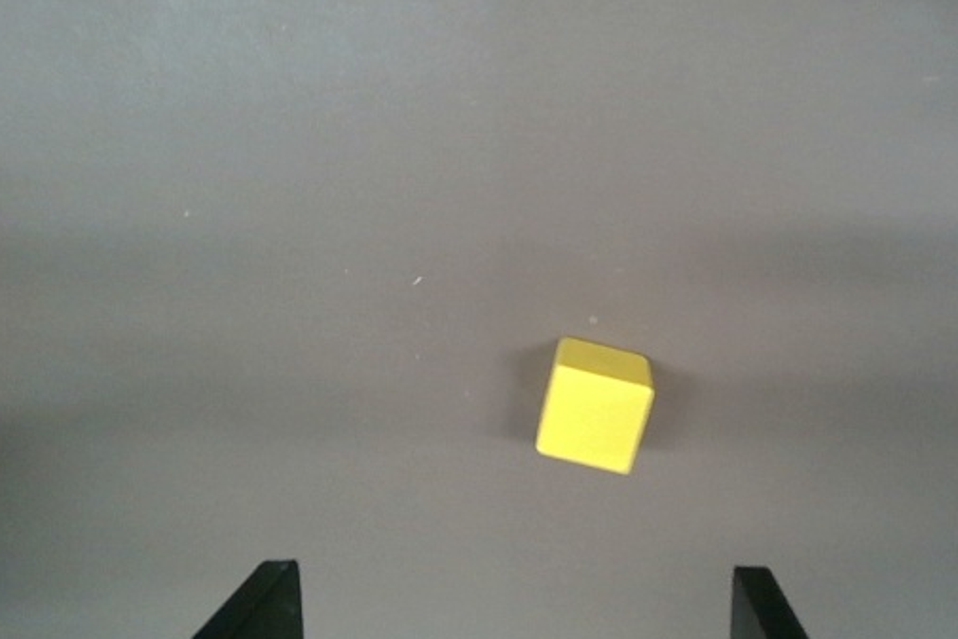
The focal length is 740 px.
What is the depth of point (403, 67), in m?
0.371
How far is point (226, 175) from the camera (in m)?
0.391
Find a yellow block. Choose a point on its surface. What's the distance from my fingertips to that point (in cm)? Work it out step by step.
Where the fingertips would meet: at (523, 585), depth: about 16.4 cm
Yellow block: at (598, 395), depth: about 36.7 cm
Ahead = object depth - fingertip depth = 36.7 - 16.4 = 20.3 cm
Right of the fingertips: about 2.4 cm
Down from the fingertips: about -2.1 cm
Total distance = sqrt(ahead^2 + right^2 + down^2) = sqrt(20.3^2 + 2.4^2 + (-2.1)^2) = 20.5 cm
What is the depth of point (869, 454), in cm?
41.8
